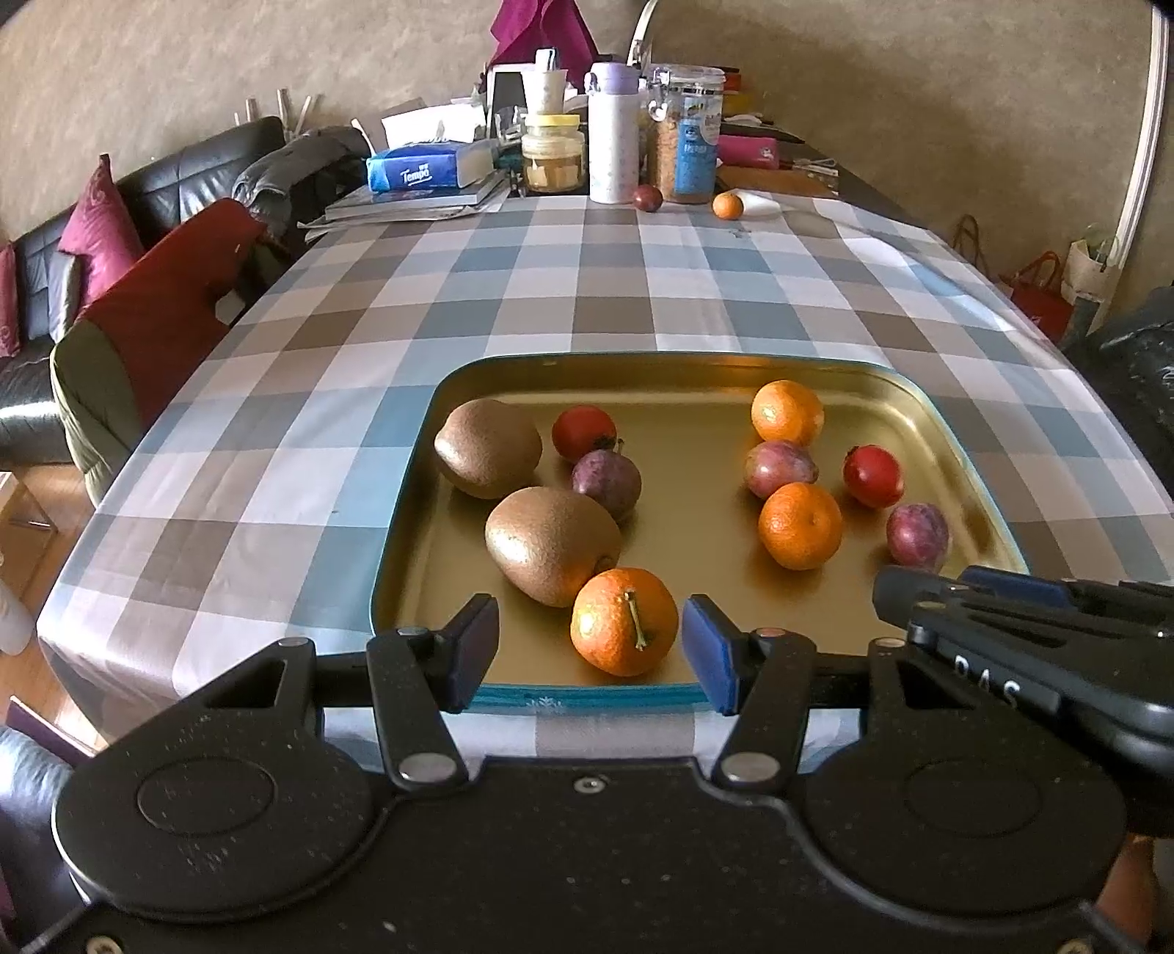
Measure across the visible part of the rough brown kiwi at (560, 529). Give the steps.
Real size: about 4.9 cm
Opposite edges: (507, 578), (594, 500)
Size in pixels = sqrt((594 - 507)^2 + (578 - 500)^2) = 117 px
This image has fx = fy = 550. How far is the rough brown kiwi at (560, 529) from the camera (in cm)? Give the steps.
Distance = focal length * real size / size in pixels = 550 * 4.9 / 117 = 23.0 cm
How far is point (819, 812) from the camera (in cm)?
4.9
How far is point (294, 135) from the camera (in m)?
1.436
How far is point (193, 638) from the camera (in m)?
0.219
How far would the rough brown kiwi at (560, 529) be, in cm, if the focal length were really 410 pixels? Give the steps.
Distance = focal length * real size / size in pixels = 410 * 4.9 / 117 = 17.2 cm
